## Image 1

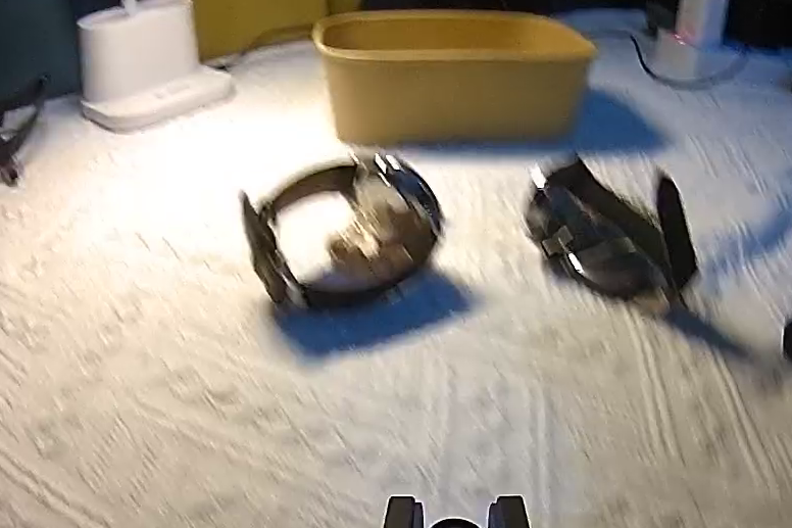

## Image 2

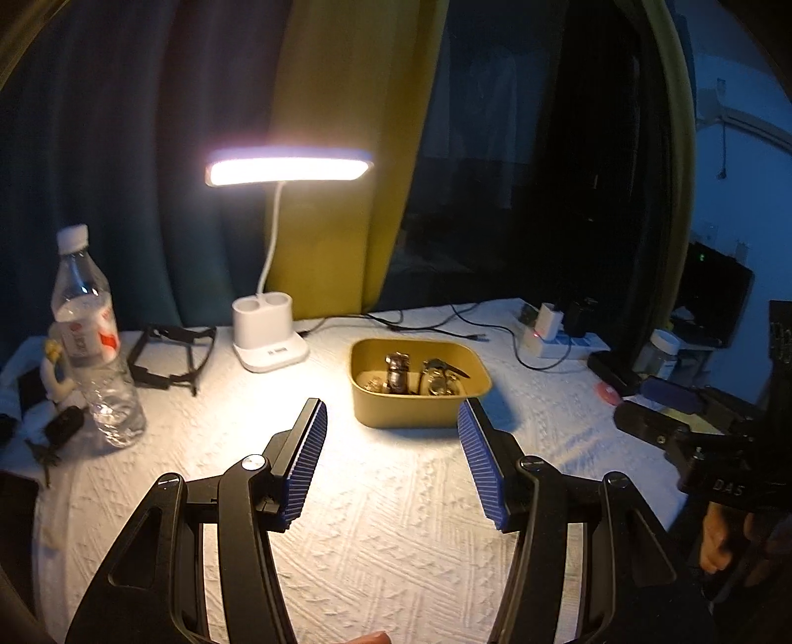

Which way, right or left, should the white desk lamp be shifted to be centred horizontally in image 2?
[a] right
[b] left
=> a
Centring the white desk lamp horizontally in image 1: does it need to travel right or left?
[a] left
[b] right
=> b
